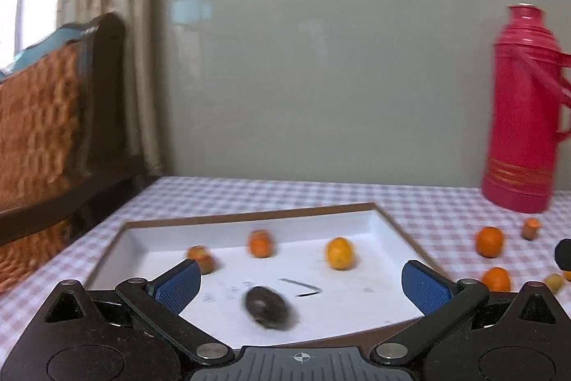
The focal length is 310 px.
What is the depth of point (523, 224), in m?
0.364
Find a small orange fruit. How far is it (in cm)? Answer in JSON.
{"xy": [260, 242], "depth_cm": 35.1}
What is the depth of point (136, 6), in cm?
53.1
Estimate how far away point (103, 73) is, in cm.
51.4
